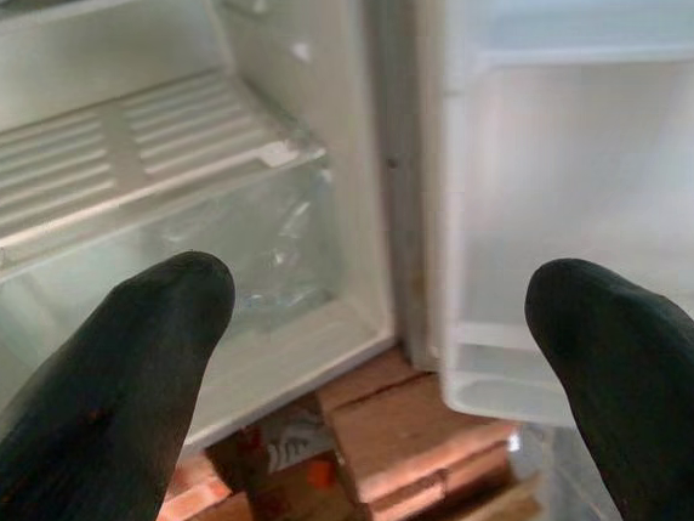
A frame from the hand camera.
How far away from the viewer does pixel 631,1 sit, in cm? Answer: Approximately 27.4cm.
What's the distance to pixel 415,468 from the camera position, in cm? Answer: Somewhere near 57.8cm.
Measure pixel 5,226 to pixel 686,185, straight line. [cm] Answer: ~55.2cm
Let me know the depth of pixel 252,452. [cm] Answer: Roughly 79.6cm from the viewpoint.
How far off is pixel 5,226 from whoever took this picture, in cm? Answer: The camera is 43.6cm from pixel 5,226.
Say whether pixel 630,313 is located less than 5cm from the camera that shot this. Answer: no
